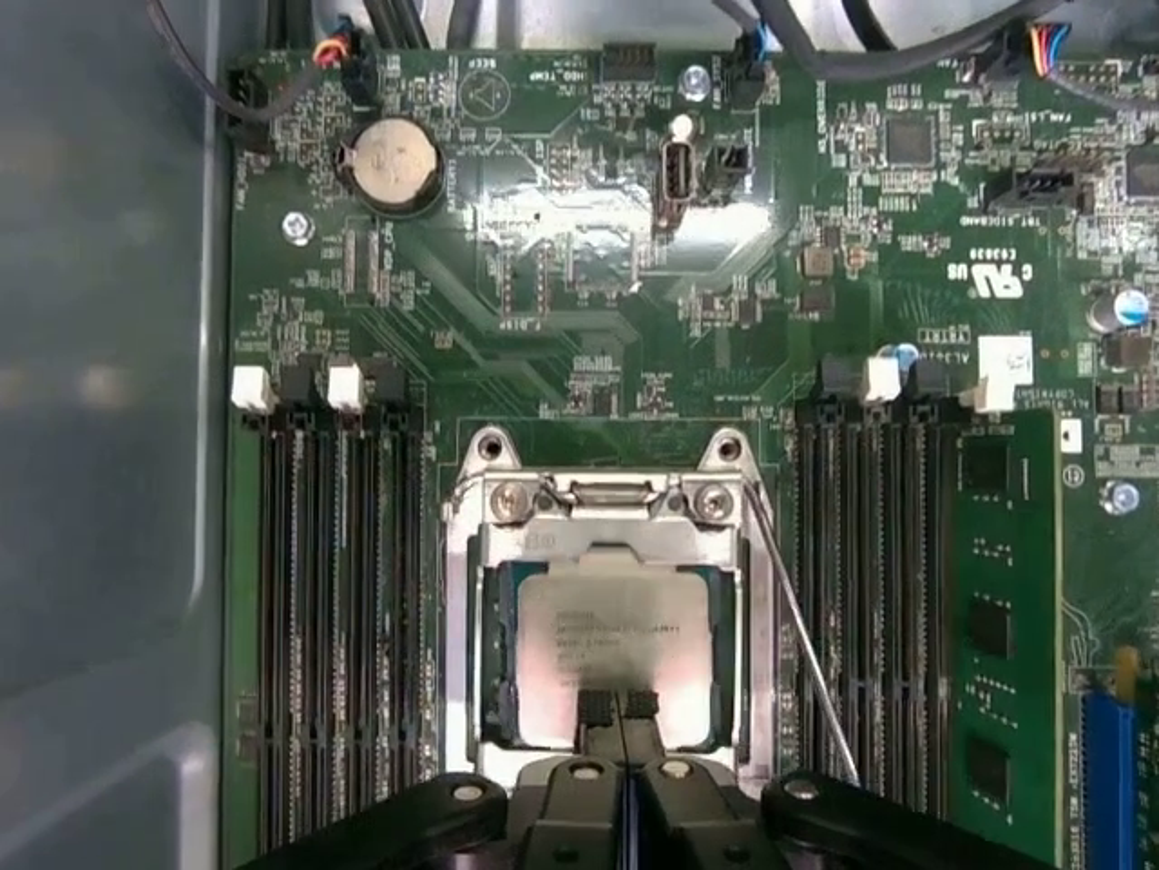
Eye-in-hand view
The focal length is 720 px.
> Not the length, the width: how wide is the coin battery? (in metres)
0.025 m, roughly.
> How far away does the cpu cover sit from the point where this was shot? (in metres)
I'd estimate 0.161 m.
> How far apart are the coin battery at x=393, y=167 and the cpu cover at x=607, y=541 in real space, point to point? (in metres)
My estimate is 0.098 m.
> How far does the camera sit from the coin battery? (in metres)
It's roughly 0.165 m from the lens.
